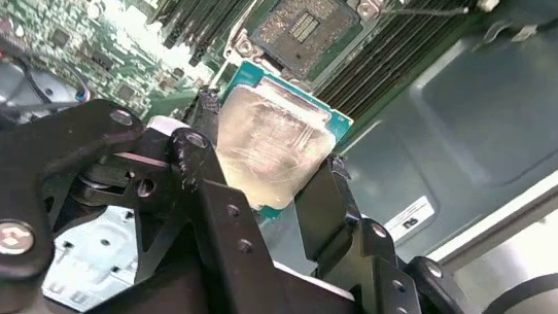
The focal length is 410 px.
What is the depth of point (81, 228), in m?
0.28
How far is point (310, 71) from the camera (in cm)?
29.8
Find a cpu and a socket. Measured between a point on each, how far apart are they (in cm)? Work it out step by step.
Cpu: pixel (273, 145), depth ≈ 14.4 cm
Socket: pixel (308, 19), depth ≈ 27.7 cm
Gap in the image plane ≈ 10.1 cm
Depth gap = 27.7 − 14.4 = 13.3 cm
Straight-line distance = √(gap in the image plane² + depth gap²) = √(10.1² + 13.3²) = 16.7 cm
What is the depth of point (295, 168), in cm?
14.9
